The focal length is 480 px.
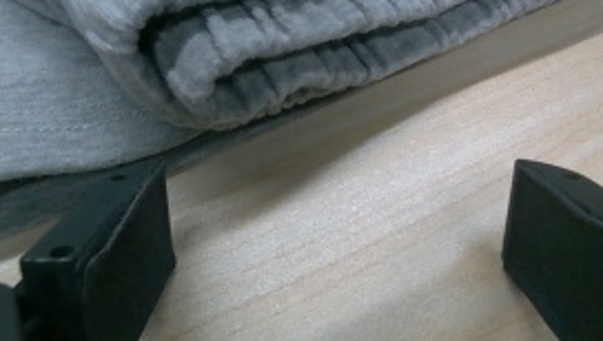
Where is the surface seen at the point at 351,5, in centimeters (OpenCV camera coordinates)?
(1.0, -3.4, 9.7)

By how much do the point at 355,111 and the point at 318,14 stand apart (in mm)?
37

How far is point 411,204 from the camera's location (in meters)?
0.113

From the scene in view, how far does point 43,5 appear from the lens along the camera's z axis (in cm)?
12.4

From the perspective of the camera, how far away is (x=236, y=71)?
0.092 metres

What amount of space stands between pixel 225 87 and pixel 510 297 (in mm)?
74

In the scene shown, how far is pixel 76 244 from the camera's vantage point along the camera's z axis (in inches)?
2.55

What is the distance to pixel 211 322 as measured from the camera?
0.100 m

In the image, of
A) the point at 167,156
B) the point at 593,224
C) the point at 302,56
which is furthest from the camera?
the point at 167,156

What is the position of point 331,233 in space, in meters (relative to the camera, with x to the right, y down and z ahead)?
(0.007, 0.014, 0.109)

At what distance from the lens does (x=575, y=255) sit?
73 millimetres

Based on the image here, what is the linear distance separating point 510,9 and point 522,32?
0.076ft

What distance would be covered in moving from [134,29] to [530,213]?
0.247 feet

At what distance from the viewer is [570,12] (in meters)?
0.143

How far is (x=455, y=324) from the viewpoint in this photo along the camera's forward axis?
100 mm

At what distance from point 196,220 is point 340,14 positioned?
55mm

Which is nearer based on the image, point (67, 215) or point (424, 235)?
point (67, 215)

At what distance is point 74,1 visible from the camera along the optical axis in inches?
3.78

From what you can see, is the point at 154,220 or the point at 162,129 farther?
the point at 162,129

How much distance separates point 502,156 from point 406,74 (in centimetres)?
3.3

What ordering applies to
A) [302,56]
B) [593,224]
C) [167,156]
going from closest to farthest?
[593,224], [302,56], [167,156]

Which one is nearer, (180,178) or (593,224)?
(593,224)

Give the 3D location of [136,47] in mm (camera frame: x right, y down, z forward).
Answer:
(-29, -22, 85)
